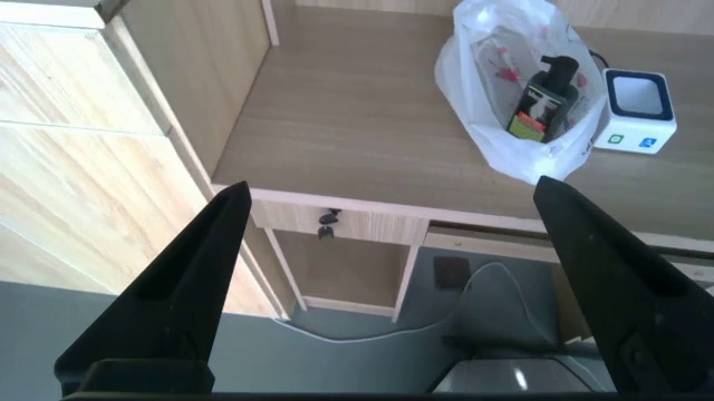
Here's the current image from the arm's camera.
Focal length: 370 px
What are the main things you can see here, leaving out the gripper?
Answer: Desk, plastic bag, dark pump bottle, small white boxy device, cable, wooden cabinet
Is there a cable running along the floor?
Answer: Yes, a pale one
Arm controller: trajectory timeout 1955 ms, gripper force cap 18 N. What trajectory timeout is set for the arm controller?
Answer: 1955 ms
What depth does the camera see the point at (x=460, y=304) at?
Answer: around 108.6 cm
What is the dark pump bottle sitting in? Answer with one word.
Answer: Bag
